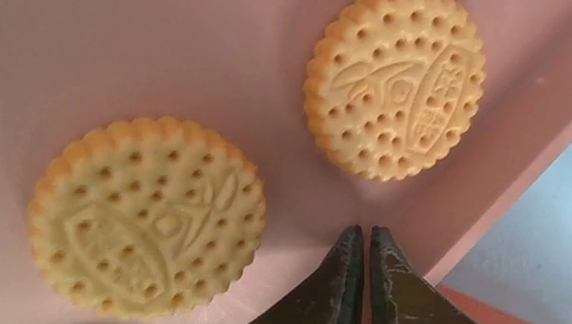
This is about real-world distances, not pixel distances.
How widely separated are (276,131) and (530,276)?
15.5 cm

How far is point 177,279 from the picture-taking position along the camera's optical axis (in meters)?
0.12

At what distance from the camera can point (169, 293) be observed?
0.398ft

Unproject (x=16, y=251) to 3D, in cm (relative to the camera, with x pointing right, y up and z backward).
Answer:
(-5.5, -1.9, -11.7)

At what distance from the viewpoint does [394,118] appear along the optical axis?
0.12 metres

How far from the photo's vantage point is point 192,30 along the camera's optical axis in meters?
0.11

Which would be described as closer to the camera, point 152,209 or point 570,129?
point 152,209

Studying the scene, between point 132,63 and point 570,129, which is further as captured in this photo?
point 570,129

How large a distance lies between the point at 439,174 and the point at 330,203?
0.110ft

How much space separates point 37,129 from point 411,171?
0.08 m

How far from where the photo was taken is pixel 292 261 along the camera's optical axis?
0.468ft

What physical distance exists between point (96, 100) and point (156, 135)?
0.046 ft

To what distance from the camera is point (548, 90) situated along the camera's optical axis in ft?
0.46

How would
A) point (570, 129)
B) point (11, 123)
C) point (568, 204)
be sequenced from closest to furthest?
point (11, 123) → point (570, 129) → point (568, 204)

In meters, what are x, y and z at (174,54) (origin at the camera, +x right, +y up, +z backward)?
(-0.022, 0.022, -0.110)

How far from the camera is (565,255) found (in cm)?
22.1

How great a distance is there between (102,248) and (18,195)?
0.74 inches

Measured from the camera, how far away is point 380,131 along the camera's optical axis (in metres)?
0.12

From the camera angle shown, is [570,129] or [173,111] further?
[570,129]

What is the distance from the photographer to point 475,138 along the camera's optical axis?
145 millimetres

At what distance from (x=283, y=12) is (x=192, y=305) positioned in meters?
0.07

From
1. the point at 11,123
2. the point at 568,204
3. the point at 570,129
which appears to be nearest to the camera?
the point at 11,123

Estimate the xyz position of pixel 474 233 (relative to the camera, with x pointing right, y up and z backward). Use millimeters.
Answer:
(52, -20, -138)
